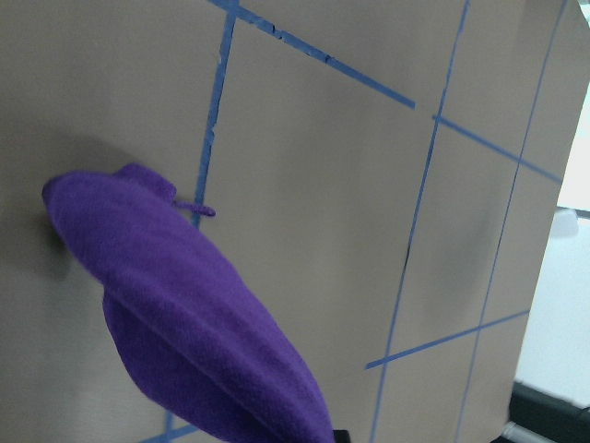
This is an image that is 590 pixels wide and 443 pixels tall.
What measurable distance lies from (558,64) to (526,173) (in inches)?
10.49

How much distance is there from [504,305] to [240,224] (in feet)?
3.008

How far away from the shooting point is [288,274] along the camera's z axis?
0.495 metres

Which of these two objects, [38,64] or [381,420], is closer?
[38,64]

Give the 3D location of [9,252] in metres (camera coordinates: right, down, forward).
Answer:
(-0.195, 0.019, 0.291)

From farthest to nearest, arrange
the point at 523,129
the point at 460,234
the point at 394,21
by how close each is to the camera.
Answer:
the point at 523,129, the point at 460,234, the point at 394,21

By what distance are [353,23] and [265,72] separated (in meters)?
0.141

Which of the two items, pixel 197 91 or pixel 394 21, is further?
pixel 394 21

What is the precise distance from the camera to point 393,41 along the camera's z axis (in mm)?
540

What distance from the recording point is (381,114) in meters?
0.557

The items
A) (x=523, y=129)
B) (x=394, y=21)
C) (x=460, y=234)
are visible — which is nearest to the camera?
(x=394, y=21)

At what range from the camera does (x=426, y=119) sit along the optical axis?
0.638m

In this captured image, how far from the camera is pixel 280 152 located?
0.448 meters

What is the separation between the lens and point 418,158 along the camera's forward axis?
64.4cm

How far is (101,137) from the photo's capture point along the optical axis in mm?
318

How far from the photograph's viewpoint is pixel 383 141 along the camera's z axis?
0.574m

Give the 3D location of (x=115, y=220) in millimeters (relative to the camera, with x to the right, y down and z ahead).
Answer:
(-102, -2, 243)

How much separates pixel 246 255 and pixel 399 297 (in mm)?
346

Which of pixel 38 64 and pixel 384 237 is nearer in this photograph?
pixel 38 64

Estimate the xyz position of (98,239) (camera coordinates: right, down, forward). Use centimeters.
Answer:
(-10.8, 0.8, 23.5)

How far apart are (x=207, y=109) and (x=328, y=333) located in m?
0.341

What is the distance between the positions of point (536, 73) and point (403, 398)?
72.8cm

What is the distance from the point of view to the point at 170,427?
418mm
